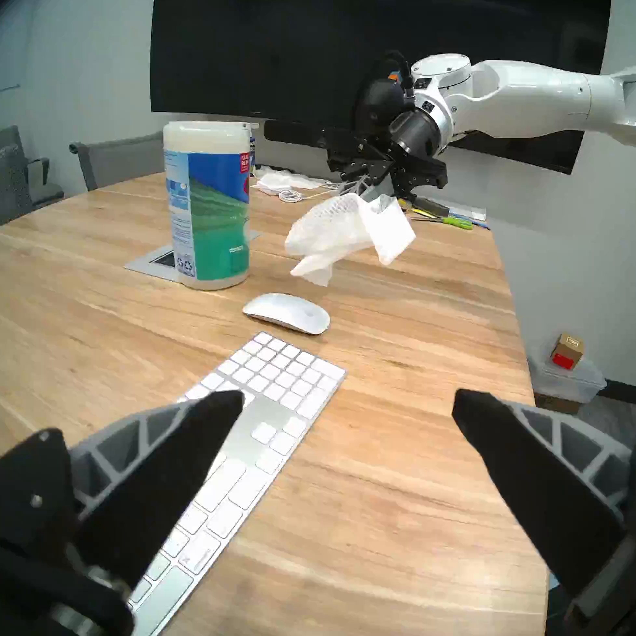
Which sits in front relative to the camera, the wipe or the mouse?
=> wipe
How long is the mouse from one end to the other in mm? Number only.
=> 108
